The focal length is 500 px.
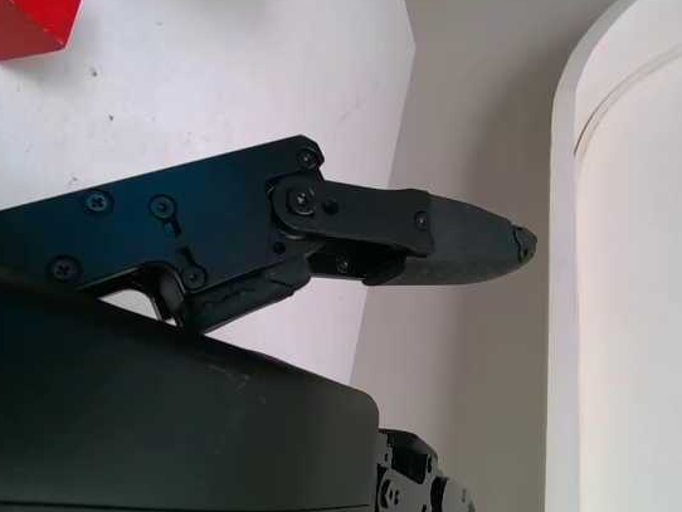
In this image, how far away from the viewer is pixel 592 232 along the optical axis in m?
0.792

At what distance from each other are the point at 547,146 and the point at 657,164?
0.559ft

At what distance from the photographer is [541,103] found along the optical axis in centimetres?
87.5

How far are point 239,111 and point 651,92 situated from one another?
0.787 metres

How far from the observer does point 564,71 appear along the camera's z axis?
81.2 centimetres

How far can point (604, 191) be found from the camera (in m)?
0.817

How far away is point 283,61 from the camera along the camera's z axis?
0.490 metres

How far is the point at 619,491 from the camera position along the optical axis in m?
0.620

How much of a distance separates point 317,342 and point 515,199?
428 millimetres

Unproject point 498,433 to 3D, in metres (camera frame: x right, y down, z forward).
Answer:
(0.217, 0.243, 0.669)

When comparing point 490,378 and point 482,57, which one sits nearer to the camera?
point 490,378

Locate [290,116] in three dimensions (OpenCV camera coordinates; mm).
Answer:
(-52, -141, 505)

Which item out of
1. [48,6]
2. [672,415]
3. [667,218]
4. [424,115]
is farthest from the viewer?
[424,115]

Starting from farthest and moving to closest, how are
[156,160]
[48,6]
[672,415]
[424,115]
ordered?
1. [424,115]
2. [672,415]
3. [156,160]
4. [48,6]

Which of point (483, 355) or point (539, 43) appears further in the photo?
point (539, 43)

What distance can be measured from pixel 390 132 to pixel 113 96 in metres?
0.591

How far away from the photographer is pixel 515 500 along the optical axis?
0.628 meters

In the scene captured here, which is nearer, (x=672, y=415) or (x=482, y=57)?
(x=672, y=415)

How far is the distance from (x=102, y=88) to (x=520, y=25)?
875 millimetres

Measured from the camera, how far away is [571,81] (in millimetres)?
798

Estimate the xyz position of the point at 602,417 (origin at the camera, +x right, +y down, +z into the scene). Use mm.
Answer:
(356, 220, 665)

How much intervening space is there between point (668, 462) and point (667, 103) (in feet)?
1.916

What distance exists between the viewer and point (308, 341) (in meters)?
0.575
